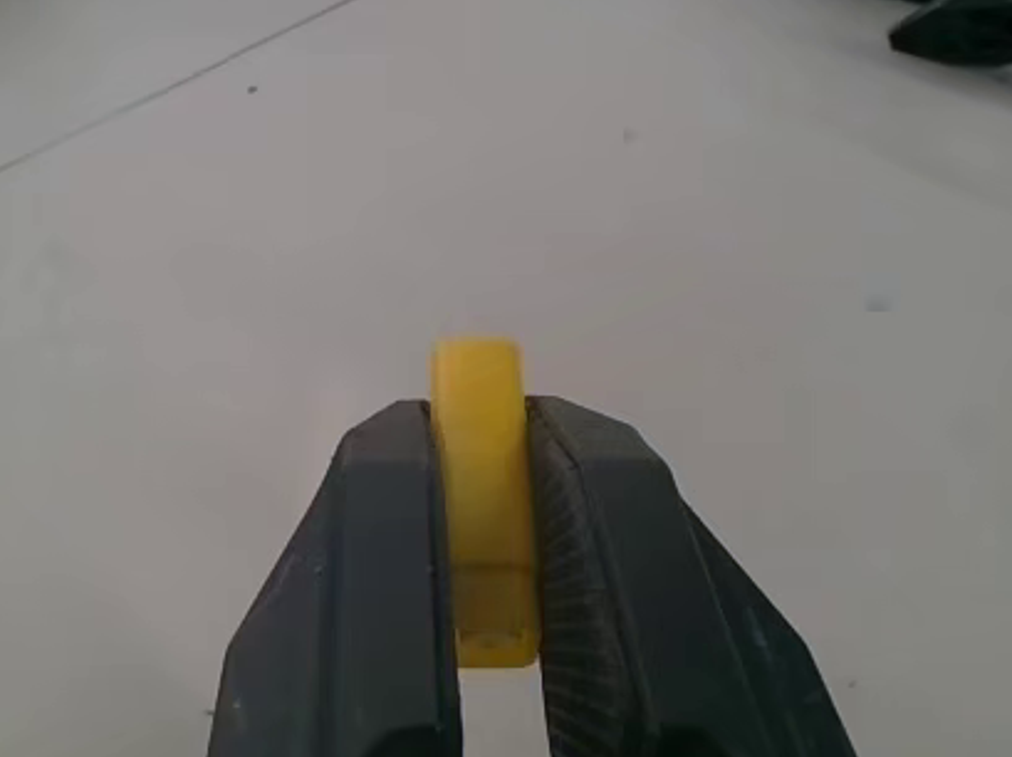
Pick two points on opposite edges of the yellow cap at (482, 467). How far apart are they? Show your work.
Physical span ≈ 3.1 cm
Endpoints: (473, 336), (498, 667)
Apparent span = √((498 - 473)² + (667 - 336)²) = 332 px
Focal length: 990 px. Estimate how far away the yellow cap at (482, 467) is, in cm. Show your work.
Distance from the camera = focal length × physical span / apparent span = 990 × 3.1 / 332 = 9.2 cm
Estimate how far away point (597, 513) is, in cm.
7.2
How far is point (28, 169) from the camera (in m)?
0.27
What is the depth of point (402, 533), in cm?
7.1
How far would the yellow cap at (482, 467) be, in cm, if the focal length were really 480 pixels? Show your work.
Distance from the camera = focal length × physical span / apparent span = 480 × 3.1 / 332 = 4.5 cm
